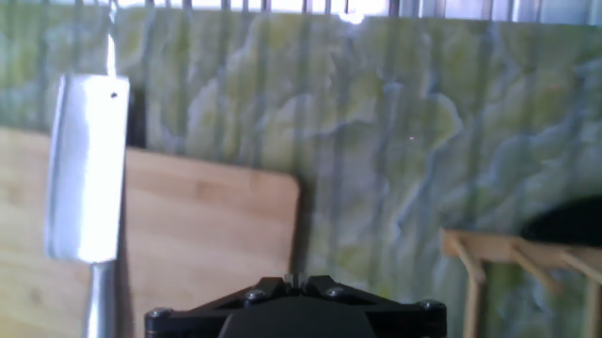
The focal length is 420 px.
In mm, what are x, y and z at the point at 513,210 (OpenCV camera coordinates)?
(182, 40, 372)

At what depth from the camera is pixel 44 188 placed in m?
0.44

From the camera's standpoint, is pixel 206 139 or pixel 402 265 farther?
pixel 206 139

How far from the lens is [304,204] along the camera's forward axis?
1.336ft

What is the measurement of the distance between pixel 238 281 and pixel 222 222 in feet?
0.19

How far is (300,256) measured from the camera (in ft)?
1.35

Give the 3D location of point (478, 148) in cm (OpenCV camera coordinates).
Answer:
(15.4, -1.4, 37.6)

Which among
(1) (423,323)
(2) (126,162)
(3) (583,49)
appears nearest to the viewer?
(1) (423,323)

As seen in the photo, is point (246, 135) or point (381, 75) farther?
point (246, 135)

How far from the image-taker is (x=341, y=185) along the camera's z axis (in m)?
0.40

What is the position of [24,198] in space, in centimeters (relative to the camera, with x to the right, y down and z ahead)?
(-28.9, 3.5, 44.3)

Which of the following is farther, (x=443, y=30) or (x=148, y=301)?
(x=148, y=301)

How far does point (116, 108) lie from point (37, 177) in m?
0.11

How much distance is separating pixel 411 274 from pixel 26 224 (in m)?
0.39

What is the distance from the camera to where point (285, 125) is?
1.335 feet

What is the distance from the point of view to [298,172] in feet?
1.33

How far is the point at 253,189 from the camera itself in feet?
1.31

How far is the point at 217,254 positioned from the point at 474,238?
9.19 inches

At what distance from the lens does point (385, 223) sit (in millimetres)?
394

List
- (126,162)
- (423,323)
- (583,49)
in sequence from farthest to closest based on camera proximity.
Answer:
(126,162) > (583,49) > (423,323)

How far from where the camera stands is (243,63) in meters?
0.41

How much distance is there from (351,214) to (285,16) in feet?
0.65

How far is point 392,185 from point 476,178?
0.237 feet
